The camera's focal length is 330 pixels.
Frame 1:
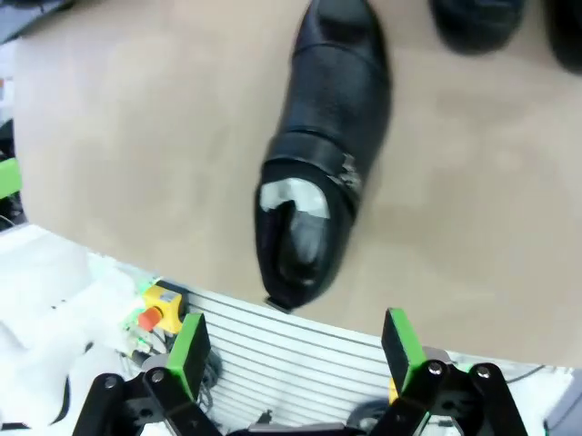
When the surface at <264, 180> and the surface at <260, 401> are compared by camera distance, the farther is the surface at <260, 401>.
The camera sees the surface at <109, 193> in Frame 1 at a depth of 42.2 centimeters.
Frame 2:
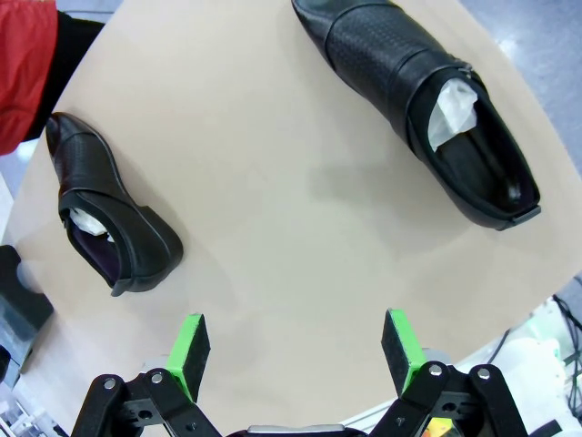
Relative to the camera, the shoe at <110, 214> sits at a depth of 29.0 centimeters.
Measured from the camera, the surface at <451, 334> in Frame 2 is 31.7 centimeters away.
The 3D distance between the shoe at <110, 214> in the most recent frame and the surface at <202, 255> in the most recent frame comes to 11.4 centimeters.
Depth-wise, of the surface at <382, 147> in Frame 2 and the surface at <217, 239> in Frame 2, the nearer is the surface at <382, 147> in Frame 2.
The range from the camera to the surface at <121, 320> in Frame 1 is 60.3 centimeters.
